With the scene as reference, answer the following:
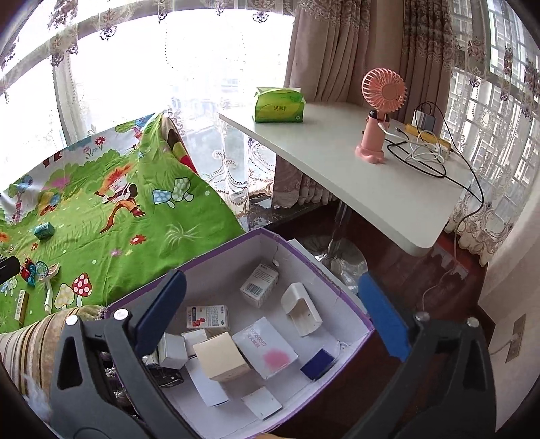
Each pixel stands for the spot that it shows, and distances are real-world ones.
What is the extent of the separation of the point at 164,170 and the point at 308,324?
0.44m

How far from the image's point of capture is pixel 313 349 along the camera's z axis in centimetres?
28.6

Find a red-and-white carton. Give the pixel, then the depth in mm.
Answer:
[207,316], 290 mm

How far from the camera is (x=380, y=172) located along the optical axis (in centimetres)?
33.9

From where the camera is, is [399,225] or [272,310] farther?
[272,310]

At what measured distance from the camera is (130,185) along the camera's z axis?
449mm

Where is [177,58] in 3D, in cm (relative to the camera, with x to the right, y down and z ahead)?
(-33.8, -53.8, 53.2)

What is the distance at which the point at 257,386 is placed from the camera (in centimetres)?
23.1

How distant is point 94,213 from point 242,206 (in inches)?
27.95

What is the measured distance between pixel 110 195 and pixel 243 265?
1.330ft

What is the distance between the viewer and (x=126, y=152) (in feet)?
1.70

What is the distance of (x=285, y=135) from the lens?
0.45 metres

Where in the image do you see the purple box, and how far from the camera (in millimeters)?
(303, 256), 299 millimeters

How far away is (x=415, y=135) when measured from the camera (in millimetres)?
569

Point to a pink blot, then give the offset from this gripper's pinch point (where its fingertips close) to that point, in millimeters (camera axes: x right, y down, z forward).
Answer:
(277,359), offset (5, 182, 118)

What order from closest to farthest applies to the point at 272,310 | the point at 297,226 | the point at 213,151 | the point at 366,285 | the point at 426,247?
the point at 366,285 < the point at 426,247 < the point at 272,310 < the point at 213,151 < the point at 297,226

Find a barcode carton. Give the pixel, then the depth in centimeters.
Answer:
(259,283), 34.2 centimeters

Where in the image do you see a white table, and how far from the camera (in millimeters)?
(337, 162), 355 millimeters

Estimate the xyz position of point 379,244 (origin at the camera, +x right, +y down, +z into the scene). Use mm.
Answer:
(657, 214, 1160)

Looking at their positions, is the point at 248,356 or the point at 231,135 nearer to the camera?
the point at 248,356

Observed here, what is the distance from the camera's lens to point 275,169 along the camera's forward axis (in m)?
1.01

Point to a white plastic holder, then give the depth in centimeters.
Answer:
[301,309], 31.4 centimeters

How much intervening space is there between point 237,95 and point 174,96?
0.818ft
